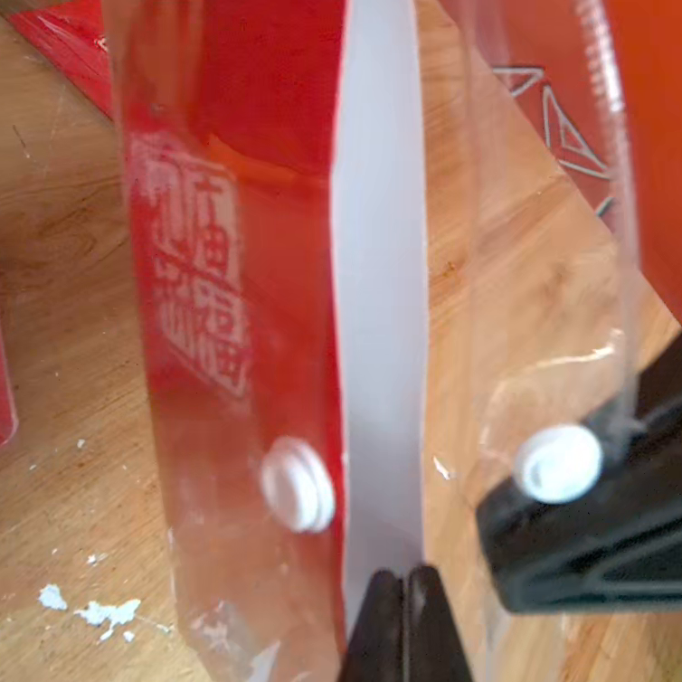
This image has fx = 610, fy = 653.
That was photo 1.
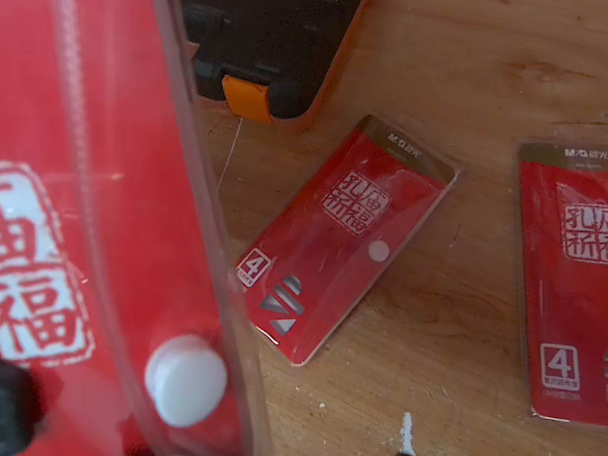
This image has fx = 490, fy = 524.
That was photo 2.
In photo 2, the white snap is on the left.
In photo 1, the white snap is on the right.
